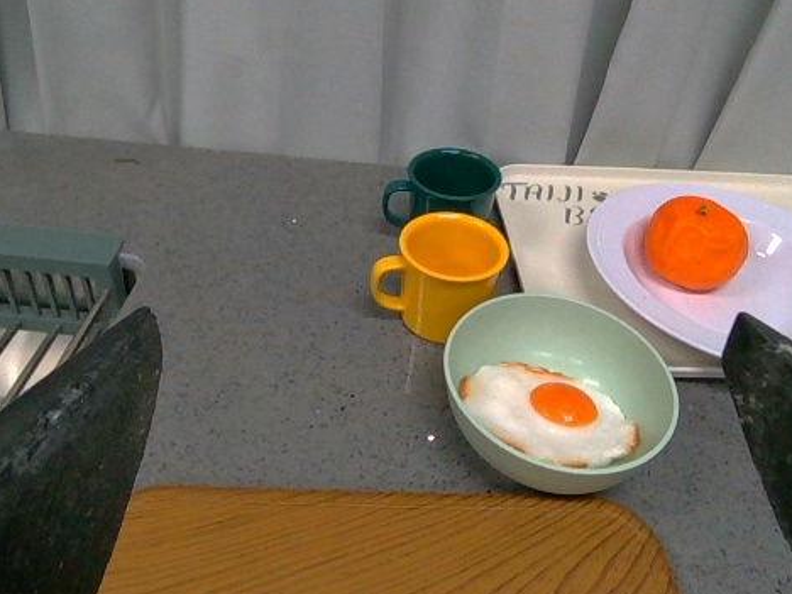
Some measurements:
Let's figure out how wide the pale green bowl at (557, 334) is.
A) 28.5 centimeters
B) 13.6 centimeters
B)
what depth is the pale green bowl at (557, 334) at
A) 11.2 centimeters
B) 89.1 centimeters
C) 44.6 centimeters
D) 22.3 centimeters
C)
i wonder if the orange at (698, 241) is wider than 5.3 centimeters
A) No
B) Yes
B)
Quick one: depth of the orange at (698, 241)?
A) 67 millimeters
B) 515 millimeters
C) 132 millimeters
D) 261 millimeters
B)
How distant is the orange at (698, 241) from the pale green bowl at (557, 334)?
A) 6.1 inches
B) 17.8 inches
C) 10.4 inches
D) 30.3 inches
A)
